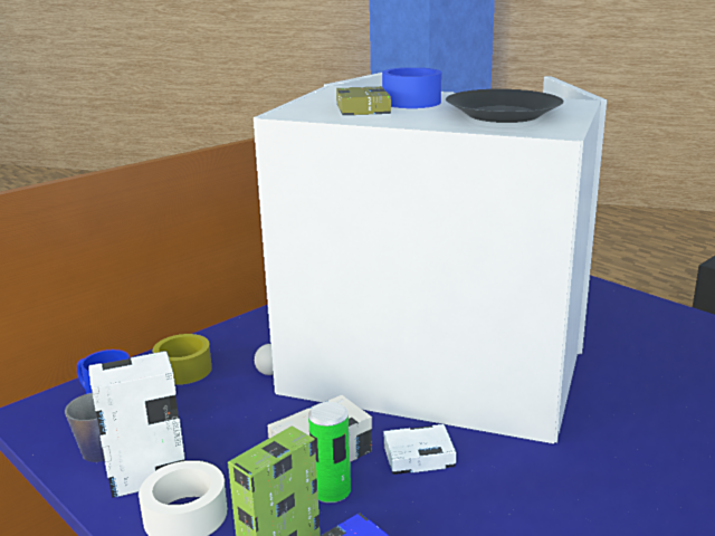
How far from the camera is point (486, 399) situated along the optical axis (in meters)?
1.202

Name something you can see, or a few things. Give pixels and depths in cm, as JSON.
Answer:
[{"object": "plate", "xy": [504, 104], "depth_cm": 120.2}, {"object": "box", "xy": [363, 101], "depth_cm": 116.5}, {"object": "can", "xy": [331, 450], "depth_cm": 104.5}]

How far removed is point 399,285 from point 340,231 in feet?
0.393

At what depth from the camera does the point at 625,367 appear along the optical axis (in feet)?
4.548

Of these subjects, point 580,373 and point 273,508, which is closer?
point 273,508

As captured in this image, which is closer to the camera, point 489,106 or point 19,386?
point 489,106

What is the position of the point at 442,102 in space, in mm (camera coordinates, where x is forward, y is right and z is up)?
(1252, 137, 265)

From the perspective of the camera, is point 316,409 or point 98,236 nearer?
point 316,409

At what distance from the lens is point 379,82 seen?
4.939 feet

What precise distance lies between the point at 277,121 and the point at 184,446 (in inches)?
20.14

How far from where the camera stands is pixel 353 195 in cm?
115.1

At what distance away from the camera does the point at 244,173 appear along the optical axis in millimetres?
1916

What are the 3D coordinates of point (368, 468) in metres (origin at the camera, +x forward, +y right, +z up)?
(1.150, 0.016, -0.293)

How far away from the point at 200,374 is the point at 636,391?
29.62 inches

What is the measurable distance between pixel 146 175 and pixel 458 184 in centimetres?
89.3

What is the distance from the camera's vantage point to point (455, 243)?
112.2 centimetres

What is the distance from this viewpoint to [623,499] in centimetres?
106.5

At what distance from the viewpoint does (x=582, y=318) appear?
140.4 centimetres
